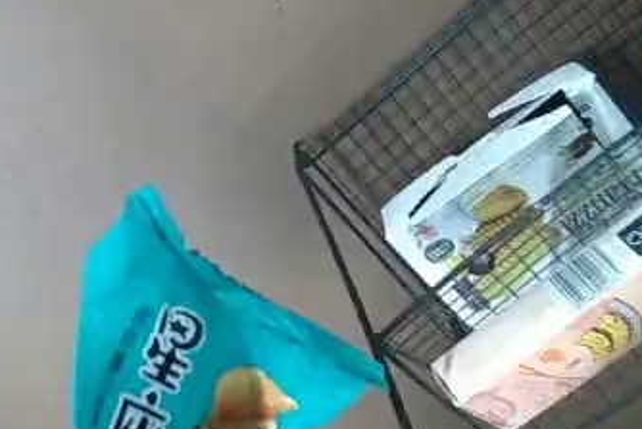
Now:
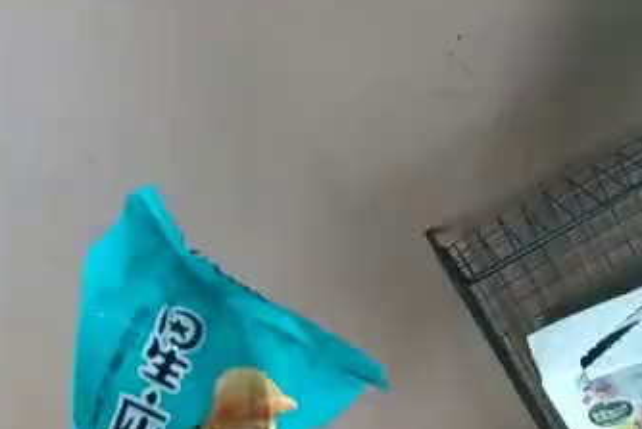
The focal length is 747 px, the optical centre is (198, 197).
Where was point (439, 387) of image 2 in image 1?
[330, 265]
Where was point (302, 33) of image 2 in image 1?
[167, 12]
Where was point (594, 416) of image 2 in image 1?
[429, 255]
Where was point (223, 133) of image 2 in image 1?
[127, 96]
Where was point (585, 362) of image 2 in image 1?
[411, 215]
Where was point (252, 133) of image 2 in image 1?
[147, 92]
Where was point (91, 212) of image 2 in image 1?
[44, 173]
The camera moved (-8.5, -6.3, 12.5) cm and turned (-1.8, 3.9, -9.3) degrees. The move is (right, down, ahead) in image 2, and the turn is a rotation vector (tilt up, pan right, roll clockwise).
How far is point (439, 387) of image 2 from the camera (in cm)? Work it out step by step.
In image 1: (330, 265)
Lens distortion: small
Without the rotation = (330, 265) rotated by (1.8, -3.9, 9.3) degrees = (267, 257)
Disparity in x = 267 - 439 = -172 px
Pixels from centre = 267 - 198 = 69 px
Depth = (focal length · move right - pixels from centre · move ahead) / disparity = (747 · (-8.5) - 69 · 12.5) / (-172) = (-6349.5 - 862.5) / (-172) = -7212 / (-172) = 41.9 cm
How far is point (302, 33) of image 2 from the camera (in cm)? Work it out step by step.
In image 1: (167, 12)
Lens distortion: small
Without the rotation = (167, 12) rotated by (1.8, -3.9, 9.3) degrees = (148, -21)
Disparity in x = 148 - 302 = -154 px
Pixels from centre = 148 - 198 = -50 px
Depth = (focal length · move right - pixels from centre · move ahead) / disparity = (747 · (-8.5) - (-50) · 12.5) / (-154) = (-6349.5 - (-625)) / (-154) = -5724.5 / (-154) = 37.2 cm
